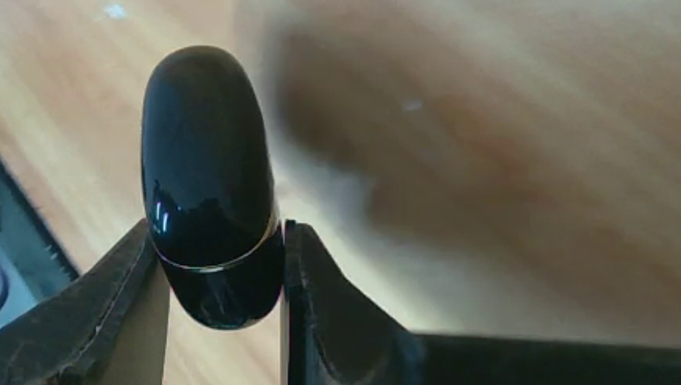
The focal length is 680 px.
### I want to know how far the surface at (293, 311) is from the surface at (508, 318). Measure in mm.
roughly 50 millimetres

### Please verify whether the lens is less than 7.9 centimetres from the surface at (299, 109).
nope

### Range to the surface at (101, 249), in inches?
It's about 12.5 inches away.

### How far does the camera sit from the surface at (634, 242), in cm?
Around 10.3 centimetres.

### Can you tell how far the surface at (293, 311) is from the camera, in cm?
9.6 centimetres.

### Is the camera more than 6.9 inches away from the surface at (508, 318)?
nope

